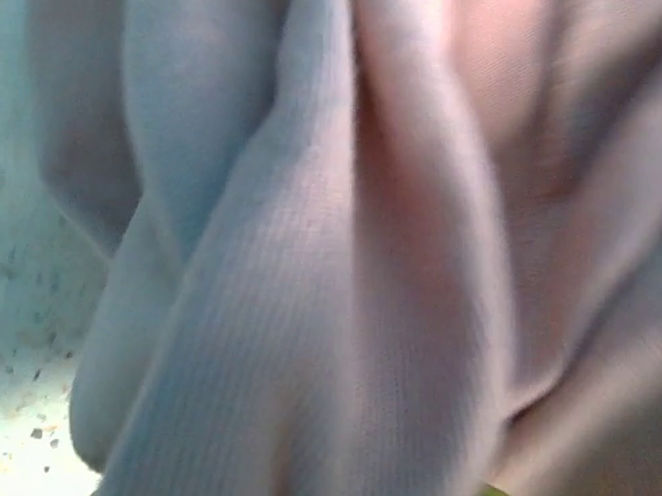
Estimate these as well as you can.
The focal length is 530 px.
From the look of it, the point at (46,209) is 11.7 cm from the camera.
From the viewpoint of this photo, the point at (257,306) is 6.3 cm away.
Relative to the camera, the point at (373,202) sits at a depth of 9.0 cm.
The point at (396,156) and the point at (46,209) are 8.1 cm apart.
Between the point at (373,202) and the point at (257,306), the distance is 3.4 cm.
The image puts the point at (366,254) at a depth of 8.6 cm.
A straight line from the point at (309,403) to the point at (366,254) would be 2.9 cm long.
